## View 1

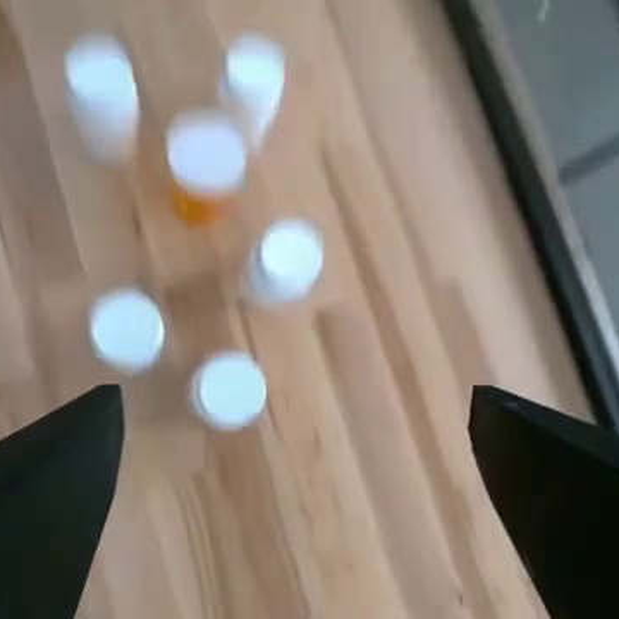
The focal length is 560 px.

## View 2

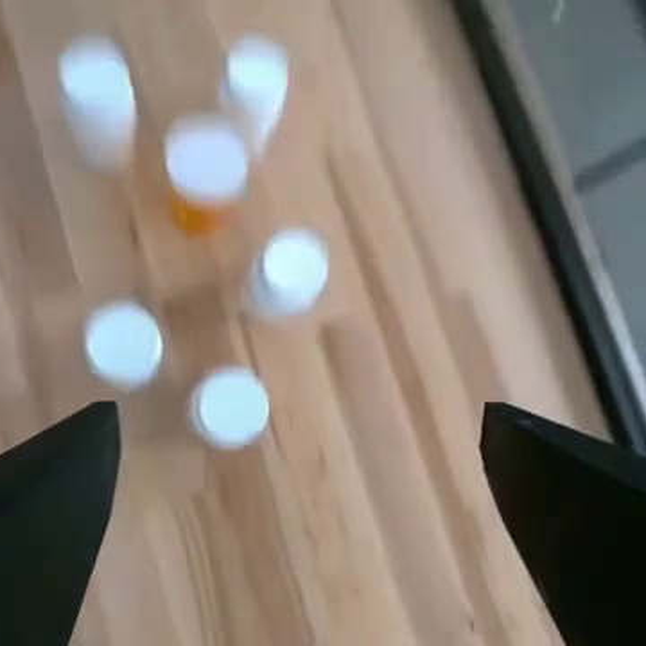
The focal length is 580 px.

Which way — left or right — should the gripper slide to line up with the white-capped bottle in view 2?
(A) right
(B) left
(B)
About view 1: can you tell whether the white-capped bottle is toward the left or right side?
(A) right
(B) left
(B)
